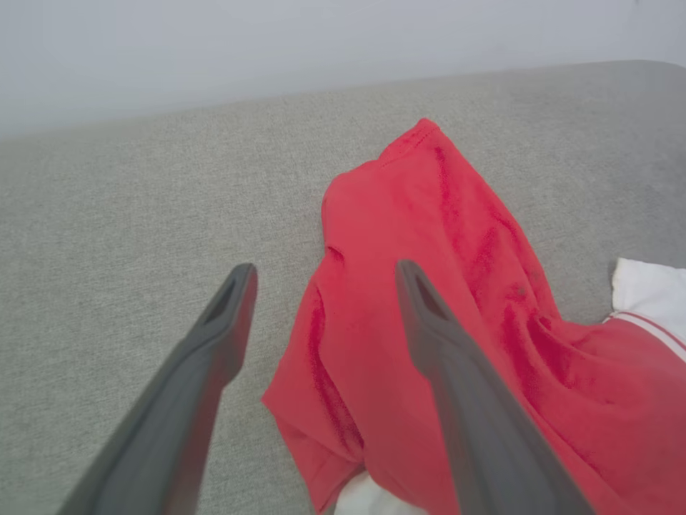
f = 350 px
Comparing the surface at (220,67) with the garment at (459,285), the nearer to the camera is the garment at (459,285).
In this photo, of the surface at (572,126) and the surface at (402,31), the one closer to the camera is the surface at (572,126).
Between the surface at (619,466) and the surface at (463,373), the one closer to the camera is the surface at (463,373).
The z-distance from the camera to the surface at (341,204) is 24.2 centimetres.
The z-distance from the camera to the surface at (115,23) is 38.8 centimetres.
